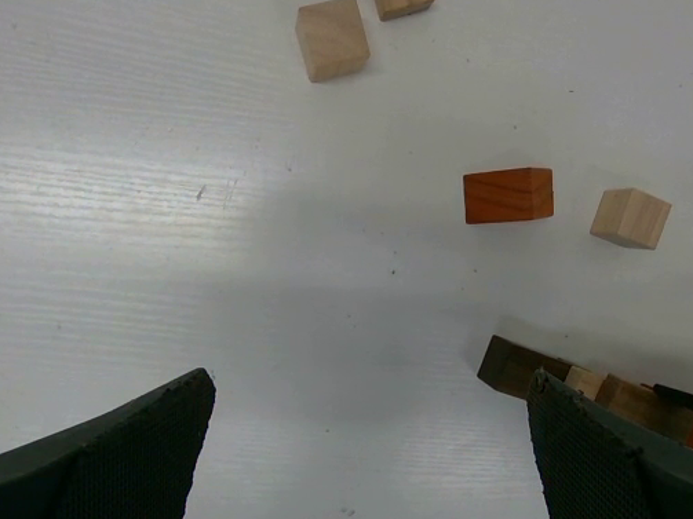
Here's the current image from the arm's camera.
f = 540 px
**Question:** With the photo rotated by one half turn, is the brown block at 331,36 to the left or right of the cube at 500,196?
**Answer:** Right.

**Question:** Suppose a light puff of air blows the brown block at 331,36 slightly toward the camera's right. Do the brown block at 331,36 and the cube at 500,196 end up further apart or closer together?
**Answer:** Closer together.

